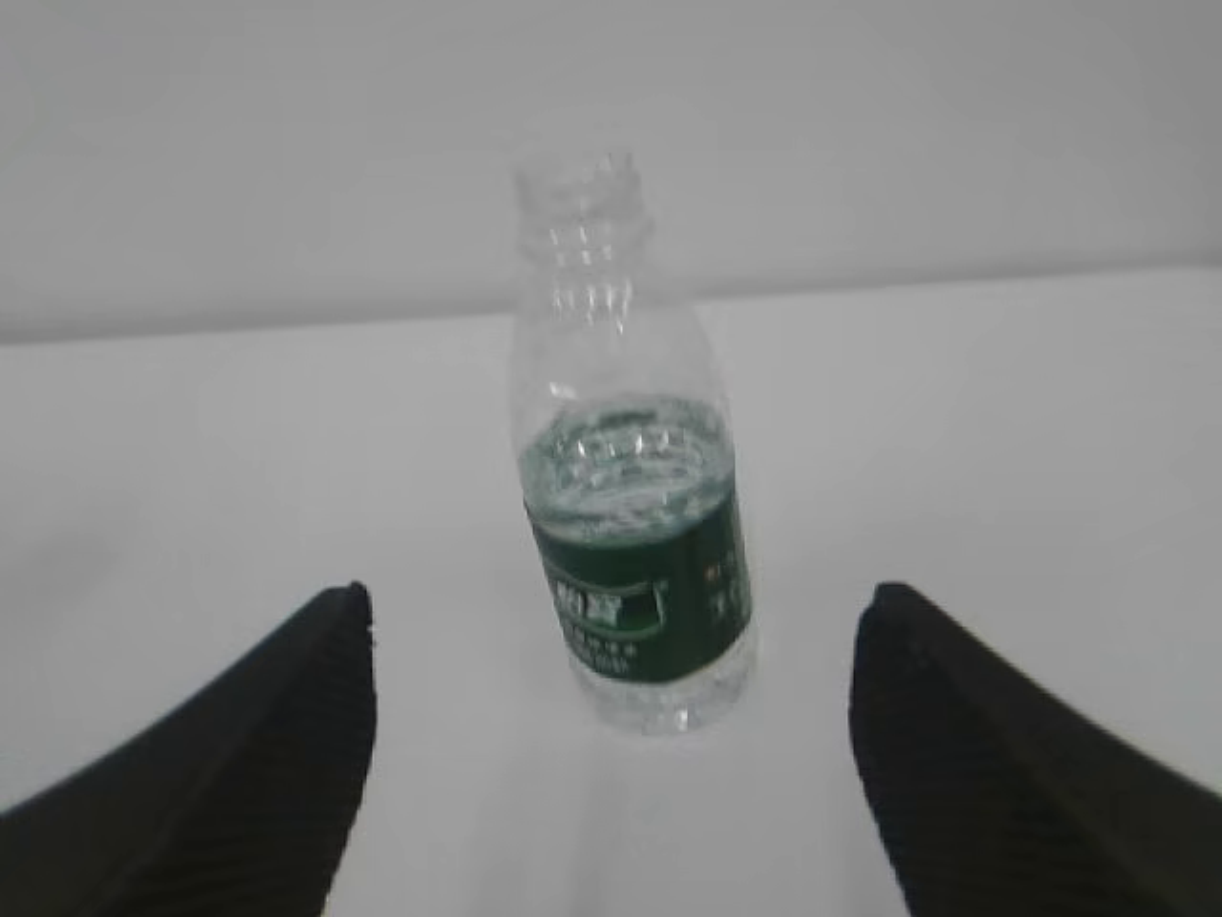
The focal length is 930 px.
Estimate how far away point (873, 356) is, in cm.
45.7
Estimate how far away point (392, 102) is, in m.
0.500
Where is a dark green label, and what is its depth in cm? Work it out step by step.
Position in the image: (646, 612)
Edges: (556, 609), (746, 578)
Apparent size = sqrt((746 - 556)**2 + (609 - 578)**2) = 193 px
Actual size ~ 5.5 cm
Distance from the camera = focal length * actual size / apparent size = 930 * 5.5 / 193 = 26.5 cm
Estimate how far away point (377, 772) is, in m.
0.288
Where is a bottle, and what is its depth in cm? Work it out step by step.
Position in the image: (617, 402)
Edges: (518, 460), (727, 427)
Apparent size = sqrt((727 - 518)**2 + (460 - 427)**2) = 212 px
Actual size ~ 5.7 cm
Distance from the camera = focal length * actual size / apparent size = 930 * 5.7 / 212 = 25.0 cm
